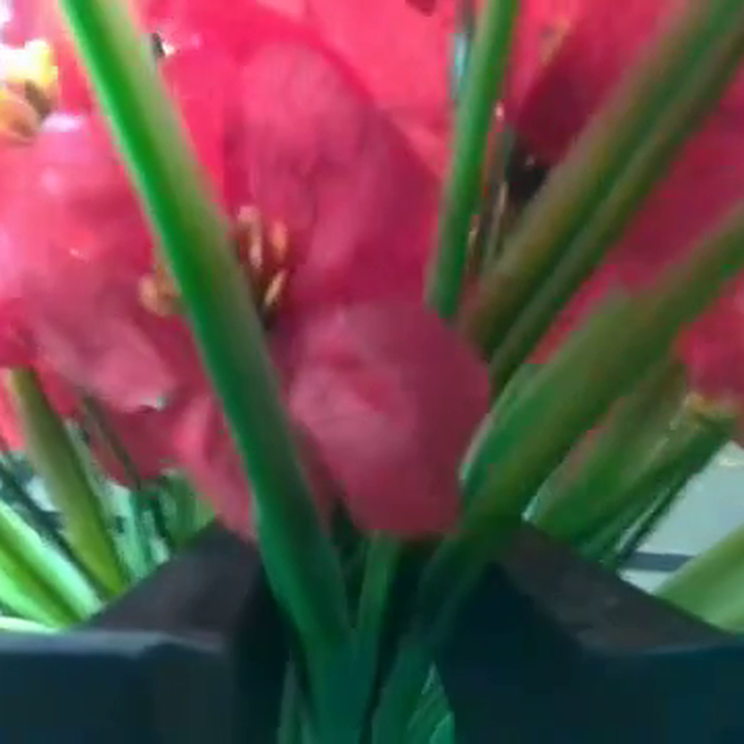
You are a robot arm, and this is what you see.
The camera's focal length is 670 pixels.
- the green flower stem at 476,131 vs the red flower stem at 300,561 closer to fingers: The red flower stem
